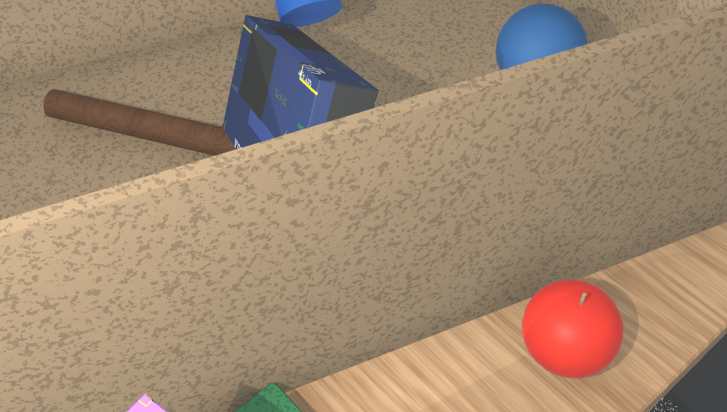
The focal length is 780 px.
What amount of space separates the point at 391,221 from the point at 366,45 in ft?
1.167

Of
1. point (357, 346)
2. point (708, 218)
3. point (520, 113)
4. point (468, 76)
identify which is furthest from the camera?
point (468, 76)

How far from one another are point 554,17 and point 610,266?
187 mm

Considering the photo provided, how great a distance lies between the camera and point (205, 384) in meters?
0.463

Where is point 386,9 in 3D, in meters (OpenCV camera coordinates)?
(0.023, -0.195, 0.773)

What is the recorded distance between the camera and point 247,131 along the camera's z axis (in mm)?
569

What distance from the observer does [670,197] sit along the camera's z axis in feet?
1.745

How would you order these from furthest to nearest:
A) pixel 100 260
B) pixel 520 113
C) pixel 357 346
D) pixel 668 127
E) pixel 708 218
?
pixel 708 218 > pixel 357 346 > pixel 668 127 > pixel 520 113 > pixel 100 260

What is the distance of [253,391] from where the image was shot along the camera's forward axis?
0.493m

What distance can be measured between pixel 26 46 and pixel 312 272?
422mm

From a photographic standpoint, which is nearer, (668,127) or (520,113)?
(520,113)

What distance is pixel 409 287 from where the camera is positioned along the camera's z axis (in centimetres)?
47.8

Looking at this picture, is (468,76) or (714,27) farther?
(468,76)

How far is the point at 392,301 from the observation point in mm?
481

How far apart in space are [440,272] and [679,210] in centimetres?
19.5

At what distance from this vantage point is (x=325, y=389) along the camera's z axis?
1.681 feet

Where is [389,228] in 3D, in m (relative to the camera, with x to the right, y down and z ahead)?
(0.014, 0.012, 0.424)

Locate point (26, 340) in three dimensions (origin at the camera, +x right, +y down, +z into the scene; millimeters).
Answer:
(-161, 64, 369)

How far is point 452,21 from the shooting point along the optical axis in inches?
29.91

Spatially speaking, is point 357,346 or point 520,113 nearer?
point 520,113

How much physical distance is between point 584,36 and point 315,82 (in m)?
0.200

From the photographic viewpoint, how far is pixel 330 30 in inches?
29.64

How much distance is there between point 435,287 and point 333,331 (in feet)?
0.232
